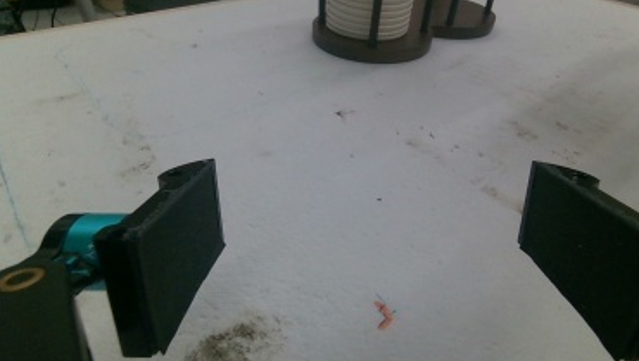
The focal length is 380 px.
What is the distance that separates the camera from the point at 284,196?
0.18 meters

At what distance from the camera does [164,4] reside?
1053 millimetres

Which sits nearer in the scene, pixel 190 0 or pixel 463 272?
pixel 463 272

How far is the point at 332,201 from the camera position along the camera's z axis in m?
0.18

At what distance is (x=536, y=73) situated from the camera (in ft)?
0.98

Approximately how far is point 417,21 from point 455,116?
5.83 inches

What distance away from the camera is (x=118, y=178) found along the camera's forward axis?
0.19 meters

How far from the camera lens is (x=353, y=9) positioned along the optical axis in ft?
0.96

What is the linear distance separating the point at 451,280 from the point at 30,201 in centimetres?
18.7

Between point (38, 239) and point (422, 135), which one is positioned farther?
point (422, 135)

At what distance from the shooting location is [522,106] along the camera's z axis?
0.26 metres

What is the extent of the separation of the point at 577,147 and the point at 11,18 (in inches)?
66.18

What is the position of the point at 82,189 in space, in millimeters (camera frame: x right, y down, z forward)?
(-112, 4, 181)

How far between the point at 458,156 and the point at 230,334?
15.1 cm

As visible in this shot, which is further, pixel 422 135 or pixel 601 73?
pixel 601 73

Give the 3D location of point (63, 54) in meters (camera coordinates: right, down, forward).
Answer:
(-0.196, -0.097, 0.293)

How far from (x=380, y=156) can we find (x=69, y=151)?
0.17 meters

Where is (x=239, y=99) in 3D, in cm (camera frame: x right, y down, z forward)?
(-5.3, -5.4, 25.0)

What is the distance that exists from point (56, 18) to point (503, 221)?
1918 mm

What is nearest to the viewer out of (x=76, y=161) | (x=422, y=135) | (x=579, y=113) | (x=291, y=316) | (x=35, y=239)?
(x=291, y=316)

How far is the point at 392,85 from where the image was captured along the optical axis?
0.27m

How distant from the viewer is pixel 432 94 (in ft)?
0.87

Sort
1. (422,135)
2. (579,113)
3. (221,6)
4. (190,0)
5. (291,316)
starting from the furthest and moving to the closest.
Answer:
(190,0) > (221,6) > (579,113) > (422,135) > (291,316)
